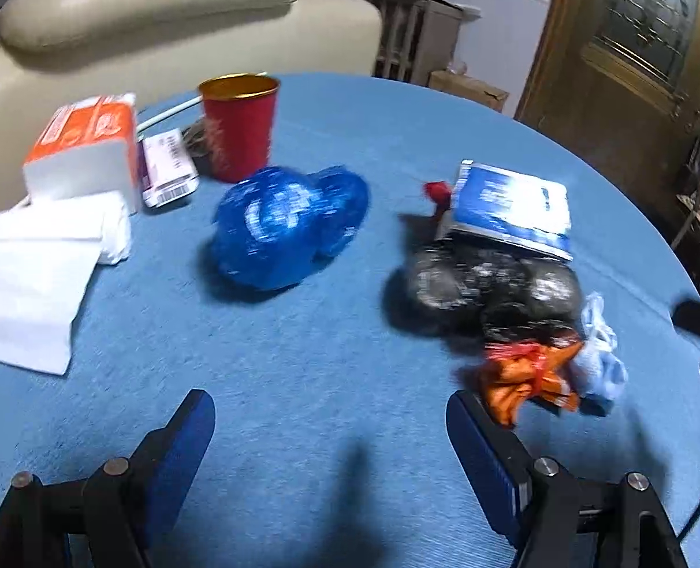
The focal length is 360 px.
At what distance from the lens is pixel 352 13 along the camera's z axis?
658 mm

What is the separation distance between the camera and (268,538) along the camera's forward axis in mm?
117

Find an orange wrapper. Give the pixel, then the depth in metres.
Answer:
[525,373], 0.166 metres

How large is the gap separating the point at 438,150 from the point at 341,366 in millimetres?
320

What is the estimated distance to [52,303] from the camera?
14.9cm

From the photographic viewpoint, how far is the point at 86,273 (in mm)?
167

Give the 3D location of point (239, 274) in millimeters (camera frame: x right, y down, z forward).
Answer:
(-58, -5, 179)

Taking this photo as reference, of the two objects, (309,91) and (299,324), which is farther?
(309,91)

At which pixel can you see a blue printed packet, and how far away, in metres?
(508, 208), 0.211 metres

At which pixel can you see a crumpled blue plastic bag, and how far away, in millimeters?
(289, 234), 177 millimeters

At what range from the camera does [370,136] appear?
0.394m

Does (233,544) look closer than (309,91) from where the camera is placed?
Yes

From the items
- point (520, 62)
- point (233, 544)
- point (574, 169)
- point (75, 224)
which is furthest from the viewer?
point (520, 62)

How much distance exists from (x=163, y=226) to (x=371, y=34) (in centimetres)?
81.2

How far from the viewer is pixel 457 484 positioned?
146mm

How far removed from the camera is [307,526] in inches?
4.87

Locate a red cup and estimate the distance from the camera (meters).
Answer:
(239, 127), 0.242 meters

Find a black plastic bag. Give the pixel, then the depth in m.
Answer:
(485, 286), 0.188 m

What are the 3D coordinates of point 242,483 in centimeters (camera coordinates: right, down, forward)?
(-4.6, 8.7, 13.2)

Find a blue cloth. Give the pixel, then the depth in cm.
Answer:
[306,344], 18.8 cm

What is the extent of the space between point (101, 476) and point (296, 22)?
0.744 metres

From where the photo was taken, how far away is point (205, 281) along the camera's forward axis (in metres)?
0.206

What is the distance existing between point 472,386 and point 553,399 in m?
0.052
